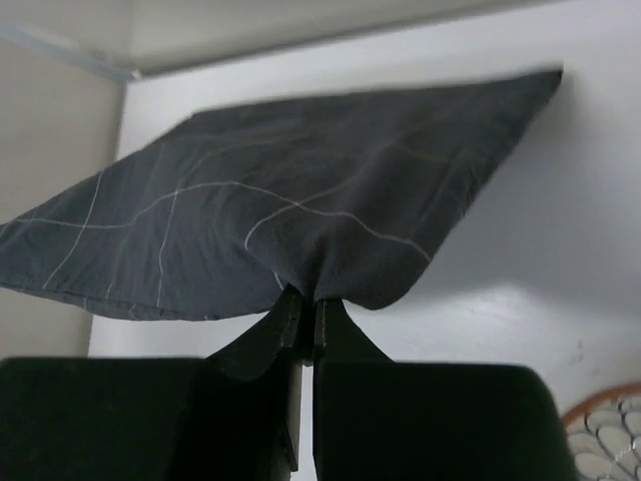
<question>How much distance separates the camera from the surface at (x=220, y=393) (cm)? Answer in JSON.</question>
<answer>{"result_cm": 4.2}</answer>
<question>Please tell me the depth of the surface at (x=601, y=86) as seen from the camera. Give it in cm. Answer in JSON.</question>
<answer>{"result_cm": 30.4}</answer>
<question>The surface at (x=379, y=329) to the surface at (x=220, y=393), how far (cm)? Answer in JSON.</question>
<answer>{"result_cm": 37.2}</answer>
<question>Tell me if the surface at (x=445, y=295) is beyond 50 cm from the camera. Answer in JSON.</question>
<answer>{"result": false}</answer>
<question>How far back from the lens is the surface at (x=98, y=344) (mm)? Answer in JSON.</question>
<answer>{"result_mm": 752}</answer>
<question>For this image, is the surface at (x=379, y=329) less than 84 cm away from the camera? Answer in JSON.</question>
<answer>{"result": true}</answer>
